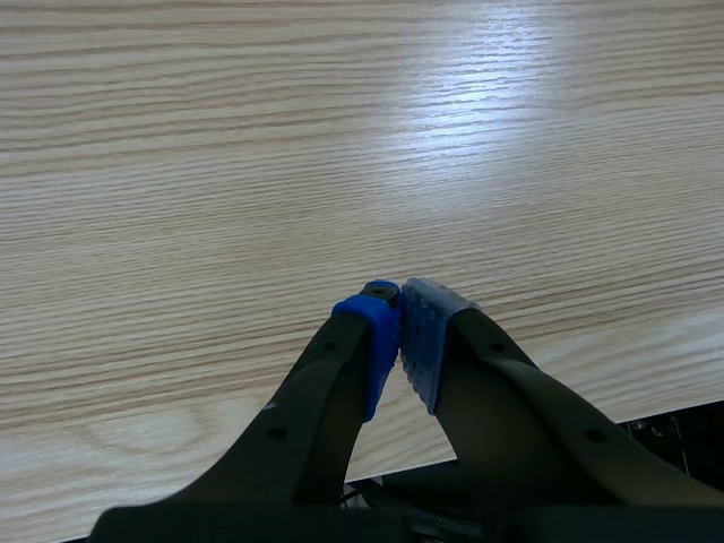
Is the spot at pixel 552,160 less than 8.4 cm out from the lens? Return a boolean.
false
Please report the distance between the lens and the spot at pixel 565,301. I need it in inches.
6.6 in
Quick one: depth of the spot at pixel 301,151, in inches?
6.4 in
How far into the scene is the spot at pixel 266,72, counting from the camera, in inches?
6.4 in
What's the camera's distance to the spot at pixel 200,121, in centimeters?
15.8 cm
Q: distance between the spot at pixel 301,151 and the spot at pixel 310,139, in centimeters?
0.5 cm
